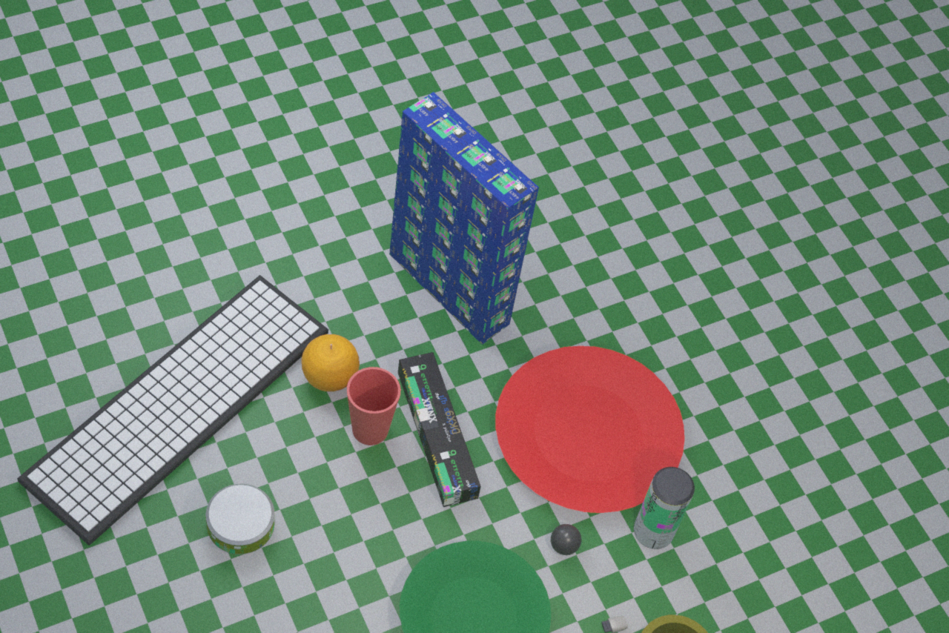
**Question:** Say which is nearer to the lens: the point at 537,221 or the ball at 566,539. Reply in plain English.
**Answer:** Going with the ball at 566,539.

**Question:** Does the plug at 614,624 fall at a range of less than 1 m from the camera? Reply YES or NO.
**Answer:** NO

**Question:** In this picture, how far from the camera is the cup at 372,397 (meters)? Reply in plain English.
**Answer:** Approximately 2.12 m.

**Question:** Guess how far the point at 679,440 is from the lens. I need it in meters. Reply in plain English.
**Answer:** About 2.15 m from the camera.

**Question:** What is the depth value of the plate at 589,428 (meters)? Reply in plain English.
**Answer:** Depth: 2.17 m.

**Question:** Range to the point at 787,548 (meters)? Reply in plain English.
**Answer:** Depth: 2.10 m.

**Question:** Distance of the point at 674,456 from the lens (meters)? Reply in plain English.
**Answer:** Estimated at 2.14 m.

